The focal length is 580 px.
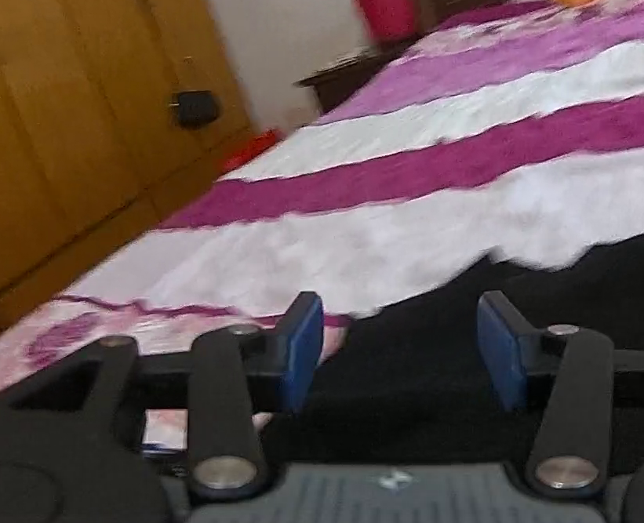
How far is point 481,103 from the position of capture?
829 millimetres

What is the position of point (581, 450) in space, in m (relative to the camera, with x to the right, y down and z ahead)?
(0.029, 0.023, 0.061)

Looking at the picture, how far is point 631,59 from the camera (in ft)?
2.145

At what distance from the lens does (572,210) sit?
16.69 inches

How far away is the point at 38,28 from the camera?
193.7 cm

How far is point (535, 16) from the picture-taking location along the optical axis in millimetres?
1415

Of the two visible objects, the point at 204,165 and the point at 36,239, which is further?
the point at 204,165

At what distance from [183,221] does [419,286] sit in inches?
23.69

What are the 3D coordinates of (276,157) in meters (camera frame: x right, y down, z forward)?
(-0.091, -0.201, 1.136)

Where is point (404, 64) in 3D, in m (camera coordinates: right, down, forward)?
(0.222, -0.538, 1.528)

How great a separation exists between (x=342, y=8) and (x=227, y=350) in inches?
98.15

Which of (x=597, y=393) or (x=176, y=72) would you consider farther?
(x=176, y=72)

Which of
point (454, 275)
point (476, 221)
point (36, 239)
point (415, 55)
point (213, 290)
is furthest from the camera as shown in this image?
point (36, 239)

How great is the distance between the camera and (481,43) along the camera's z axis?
1.408 meters

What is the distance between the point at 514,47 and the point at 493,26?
38.9 cm

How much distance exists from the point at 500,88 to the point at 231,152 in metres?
1.979

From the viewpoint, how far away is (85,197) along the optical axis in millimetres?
2107

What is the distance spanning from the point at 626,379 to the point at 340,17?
251.6cm

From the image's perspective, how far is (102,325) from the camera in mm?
638

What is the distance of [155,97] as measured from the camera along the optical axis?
238.7 centimetres

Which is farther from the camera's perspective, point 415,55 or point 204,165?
point 204,165

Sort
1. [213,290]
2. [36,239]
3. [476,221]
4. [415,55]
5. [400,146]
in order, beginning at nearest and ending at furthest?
[476,221], [213,290], [400,146], [415,55], [36,239]

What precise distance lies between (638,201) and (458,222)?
16.1 cm
